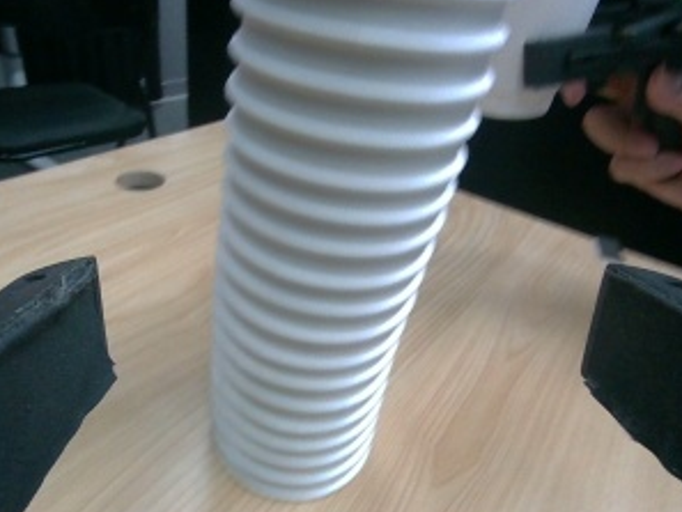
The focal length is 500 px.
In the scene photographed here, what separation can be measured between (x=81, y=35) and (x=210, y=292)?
0.93 metres

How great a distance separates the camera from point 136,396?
277 millimetres

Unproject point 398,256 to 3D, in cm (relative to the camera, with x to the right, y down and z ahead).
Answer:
(2.0, 0.0, 17.8)

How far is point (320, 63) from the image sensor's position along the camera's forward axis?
14.2 cm

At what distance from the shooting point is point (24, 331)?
0.06 metres

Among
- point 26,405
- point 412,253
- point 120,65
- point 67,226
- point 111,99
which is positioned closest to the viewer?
point 26,405

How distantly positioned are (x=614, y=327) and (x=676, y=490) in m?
0.27

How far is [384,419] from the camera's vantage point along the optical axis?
11.54 inches

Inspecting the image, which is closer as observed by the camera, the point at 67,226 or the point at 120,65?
the point at 67,226

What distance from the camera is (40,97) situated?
121.1 cm

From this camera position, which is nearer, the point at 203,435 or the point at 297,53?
the point at 297,53

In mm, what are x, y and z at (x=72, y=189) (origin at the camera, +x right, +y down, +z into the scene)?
(-264, -66, 469)

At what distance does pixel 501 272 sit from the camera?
0.45m

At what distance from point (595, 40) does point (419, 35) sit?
170 mm

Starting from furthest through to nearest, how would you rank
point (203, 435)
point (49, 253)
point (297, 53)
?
point (49, 253) → point (203, 435) → point (297, 53)

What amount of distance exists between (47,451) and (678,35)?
0.31 metres

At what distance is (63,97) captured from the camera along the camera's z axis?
123.5 cm

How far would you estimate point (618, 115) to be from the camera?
1.053 ft

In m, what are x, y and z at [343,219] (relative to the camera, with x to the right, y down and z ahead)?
(0.000, -0.012, 0.162)

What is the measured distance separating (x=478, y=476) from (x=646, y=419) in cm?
21.0

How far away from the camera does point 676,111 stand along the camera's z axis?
295mm

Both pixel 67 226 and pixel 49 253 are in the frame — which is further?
pixel 67 226

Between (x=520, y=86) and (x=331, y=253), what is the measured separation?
16.8 cm
